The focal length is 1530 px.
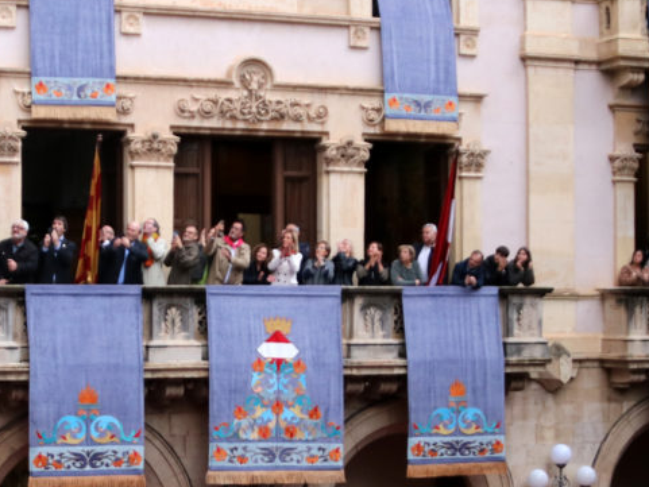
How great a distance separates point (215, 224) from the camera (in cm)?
2547

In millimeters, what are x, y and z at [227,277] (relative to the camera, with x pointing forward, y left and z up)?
(24112, 1533, -532)

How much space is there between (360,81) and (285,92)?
1.39 metres

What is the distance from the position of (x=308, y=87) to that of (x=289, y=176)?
1518mm

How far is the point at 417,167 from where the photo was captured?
2730 cm

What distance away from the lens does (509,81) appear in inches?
1070

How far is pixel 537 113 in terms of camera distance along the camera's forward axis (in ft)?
89.5

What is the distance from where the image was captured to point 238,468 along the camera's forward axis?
23465 millimetres

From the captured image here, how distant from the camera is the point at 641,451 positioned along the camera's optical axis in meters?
29.3

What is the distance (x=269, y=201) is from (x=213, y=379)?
3.96 meters

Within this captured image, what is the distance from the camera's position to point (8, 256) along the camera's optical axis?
2269 cm

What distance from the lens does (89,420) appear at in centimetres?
2266

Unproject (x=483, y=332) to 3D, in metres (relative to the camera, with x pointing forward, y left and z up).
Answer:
(25.43, -2.60, -1.47)

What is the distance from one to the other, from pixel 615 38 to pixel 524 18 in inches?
63.9

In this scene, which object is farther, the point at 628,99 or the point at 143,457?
the point at 628,99

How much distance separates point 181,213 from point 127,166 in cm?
140

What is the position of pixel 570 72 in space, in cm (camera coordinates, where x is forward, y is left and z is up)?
(2760, -428, 299)

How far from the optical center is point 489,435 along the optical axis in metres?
25.4

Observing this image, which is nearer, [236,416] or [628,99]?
[236,416]

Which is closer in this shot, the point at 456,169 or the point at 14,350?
the point at 14,350

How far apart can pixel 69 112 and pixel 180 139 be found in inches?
83.1
